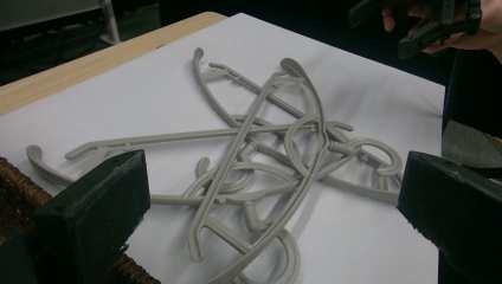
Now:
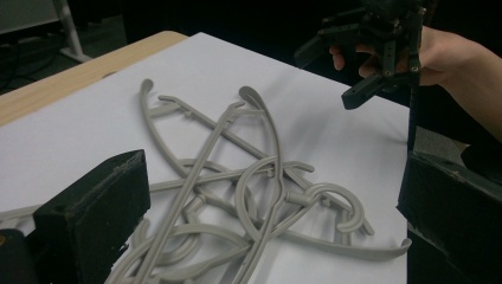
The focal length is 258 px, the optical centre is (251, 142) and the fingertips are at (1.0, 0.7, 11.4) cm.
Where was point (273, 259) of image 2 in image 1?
[317, 198]
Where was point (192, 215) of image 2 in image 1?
[246, 158]
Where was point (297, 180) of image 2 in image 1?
[338, 136]
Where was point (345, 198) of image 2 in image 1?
[383, 151]
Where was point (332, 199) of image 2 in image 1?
[369, 155]
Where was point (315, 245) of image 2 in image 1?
[354, 190]
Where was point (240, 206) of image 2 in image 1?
[290, 150]
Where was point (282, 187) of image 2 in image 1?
[326, 138]
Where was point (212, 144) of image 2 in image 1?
[259, 105]
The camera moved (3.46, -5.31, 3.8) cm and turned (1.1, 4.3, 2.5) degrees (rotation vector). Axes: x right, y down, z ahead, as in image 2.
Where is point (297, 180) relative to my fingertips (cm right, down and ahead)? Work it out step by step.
Match in image 1: (338, 136)
Lens distortion: small
Corrected for the turn = (338, 136) rotated by (-1.1, -4.3, -2.5) degrees = (317, 138)
Disparity in y = 138 − 180 = -42 px
Pixels from centre = 138 − 142 = -4 px
Depth = (focal length × move down − pixels from centre × move ahead) ÷ disparity = (258 × (-5.31) − (-4) × 3.8) ÷ (-42) = (-1369.98 − (-15.2)) ÷ (-42) = -1354.78 ÷ (-42) = 32.3 cm
Right of the camera = (x − centre x) × depth ÷ focal length = (297 − 251) × 32.3 ÷ 258 = 5.8 cm
Down from the camera = (y − centre y) × depth ÷ focal length = (180 − 142) × 32.3 ÷ 258 = 4.8 cm
From the fingertips = (right, down, depth) − fingertips = (5.8, 4.8, 32.3) − (1.0, 0.7, 11.4) = (4.8, 4.1, 20.9) cm
Between the fingers? no
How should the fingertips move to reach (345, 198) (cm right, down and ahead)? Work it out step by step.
Match in image 1: (383, 151)
Lens distortion: small
Corrected for the turn = (383, 151) rotated by (-1.1, -4.3, -2.5) degrees = (360, 150)
Disparity in y = 150 − 198 = -48 px
Pixels from centre = 150 − 142 = 8 px
Depth = (focal length × move down − pixels from centre × move ahead) ÷ disparity = (258 × (-5.31) − 8 × 3.8) ÷ (-48) = (-1369.98 − 30.4) ÷ (-48) = -1400.38 ÷ (-48) = 29.2 cm
Right of the camera = (x − centre x) × depth ÷ focal length = (345 − 251) × 29.2 ÷ 258 = 10.6 cm
Down from the camera = (y − centre y) × depth ÷ focal length = (198 − 142) × 29.2 ÷ 258 = 6.3 cm
From the fingertips = (right, down, depth) − fingertips = (10.6, 6.3, 29.2) − (1.0, 0.7, 11.4) = (9.6, 5.6, 17.8) cm
Between the fingers? no
